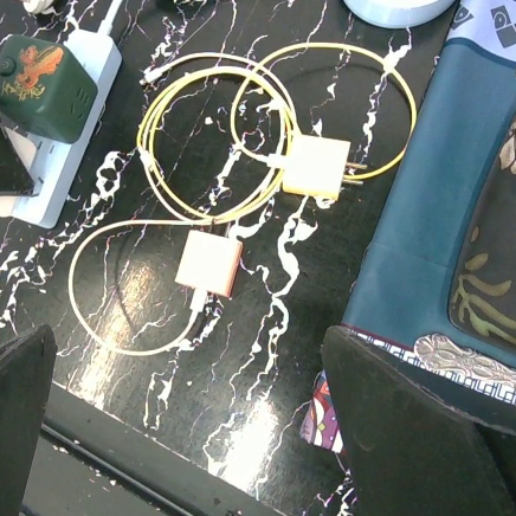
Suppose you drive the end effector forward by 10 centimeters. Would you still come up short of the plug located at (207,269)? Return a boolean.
true
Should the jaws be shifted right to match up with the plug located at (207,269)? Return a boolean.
true
